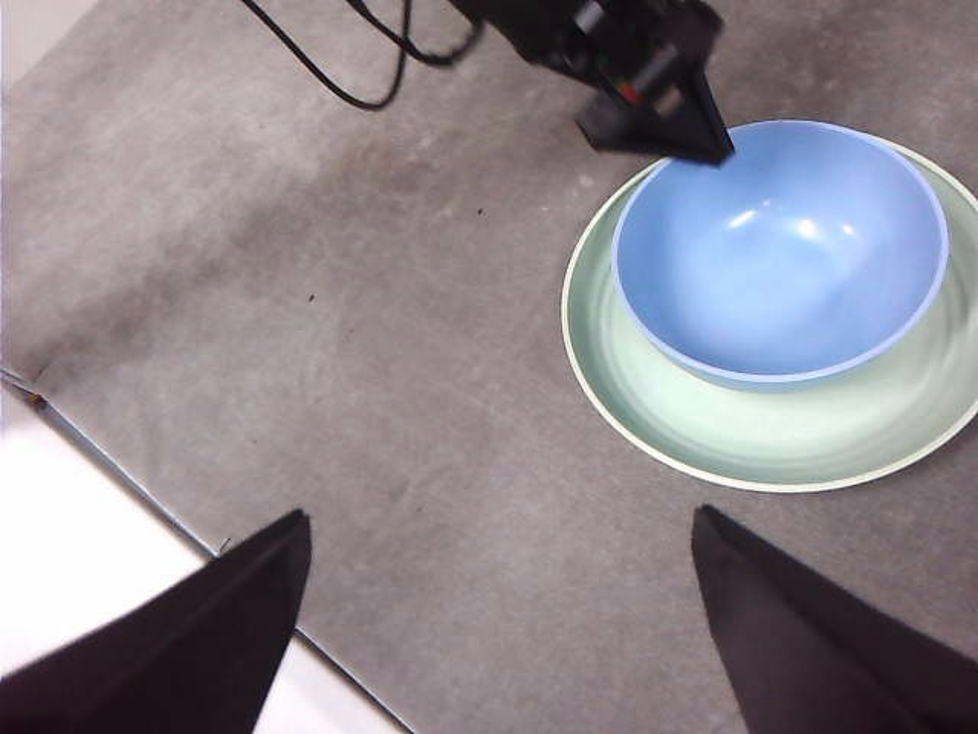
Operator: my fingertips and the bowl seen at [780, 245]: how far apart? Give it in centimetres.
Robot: About 29.7 centimeters.
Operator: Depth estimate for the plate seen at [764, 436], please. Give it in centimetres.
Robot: It's about 32.1 centimeters away.
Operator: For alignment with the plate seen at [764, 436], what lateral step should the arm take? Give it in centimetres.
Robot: 12.2 centimeters right, roughly.
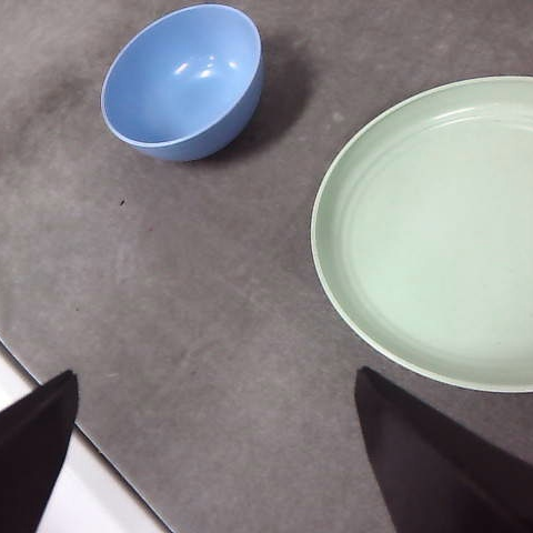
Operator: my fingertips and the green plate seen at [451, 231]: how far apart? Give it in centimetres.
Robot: About 24.8 centimeters.
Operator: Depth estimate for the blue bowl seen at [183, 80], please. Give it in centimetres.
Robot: It's about 45.6 centimeters away.
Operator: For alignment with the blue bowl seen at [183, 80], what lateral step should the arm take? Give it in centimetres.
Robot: 3.0 centimeters left, roughly.
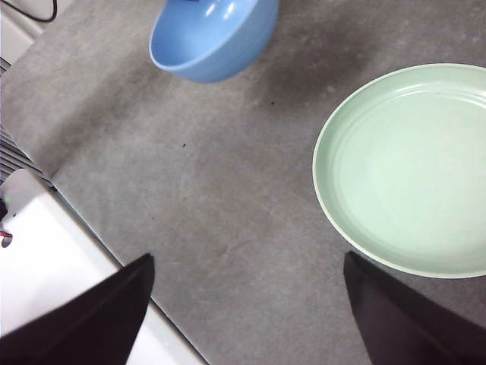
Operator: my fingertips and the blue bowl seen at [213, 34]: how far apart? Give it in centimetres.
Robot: About 31.8 centimeters.
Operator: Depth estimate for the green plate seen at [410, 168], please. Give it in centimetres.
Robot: It's about 31.7 centimeters away.
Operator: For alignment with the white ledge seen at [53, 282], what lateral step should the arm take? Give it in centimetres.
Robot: 23.5 centimeters left, roughly.
